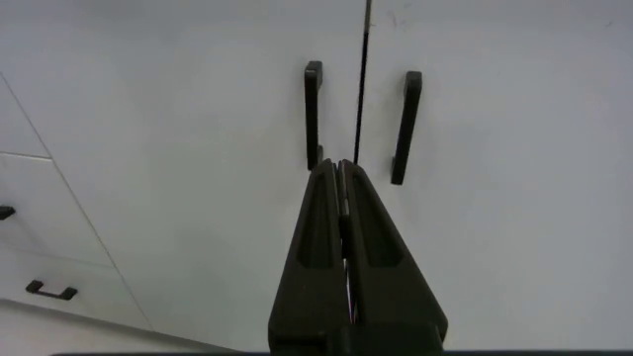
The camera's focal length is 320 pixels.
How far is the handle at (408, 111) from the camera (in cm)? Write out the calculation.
Physical size ≈ 10.2 cm
Opposite edges: (398, 184), (415, 71)
Apparent size = √((415 − 398)² + (184 − 71)²) = 114 px
Depth = focal length × physical size / apparent size = 320 × 10.2 / 114 = 28.6 cm
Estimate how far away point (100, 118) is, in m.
0.370
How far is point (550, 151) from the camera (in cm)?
29.0
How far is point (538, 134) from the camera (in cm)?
28.3
